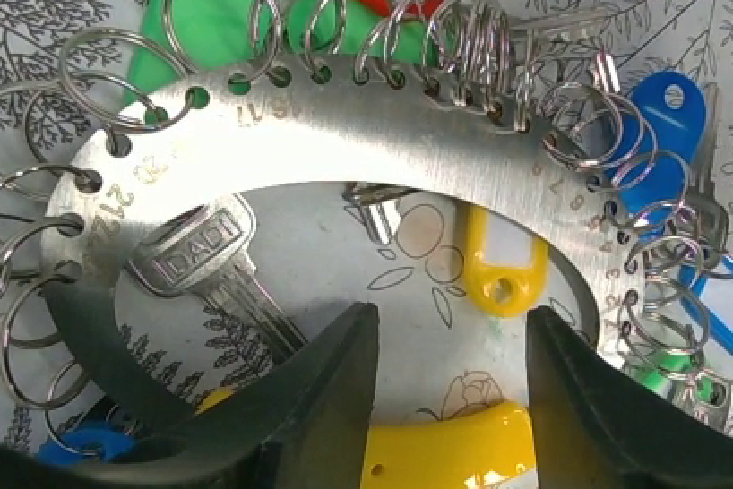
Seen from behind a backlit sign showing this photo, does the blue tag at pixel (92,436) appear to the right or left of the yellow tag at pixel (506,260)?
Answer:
Right
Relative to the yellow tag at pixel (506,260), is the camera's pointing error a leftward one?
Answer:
Yes
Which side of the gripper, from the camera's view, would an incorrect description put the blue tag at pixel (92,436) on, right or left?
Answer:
Right
